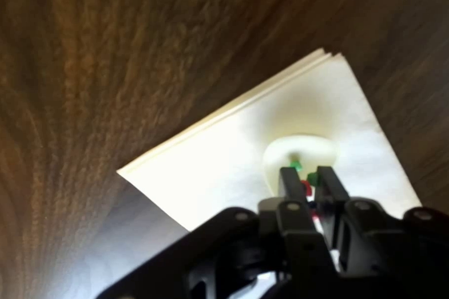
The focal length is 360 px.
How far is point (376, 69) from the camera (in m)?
0.154
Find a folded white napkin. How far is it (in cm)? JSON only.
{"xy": [216, 171], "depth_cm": 19.2}
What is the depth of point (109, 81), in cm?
15.5
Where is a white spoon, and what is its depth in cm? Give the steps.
Pixel: (311, 147)
Edge pixels: (264, 173), (329, 139)
Size in the image = √((329 - 264)² + (173 - 139)²) = 73 px
Actual size ≈ 3.8 cm
Depth = focal length · actual size / size in the image = 360 · 3.8 / 73 = 18.7 cm
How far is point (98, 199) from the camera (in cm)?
20.7
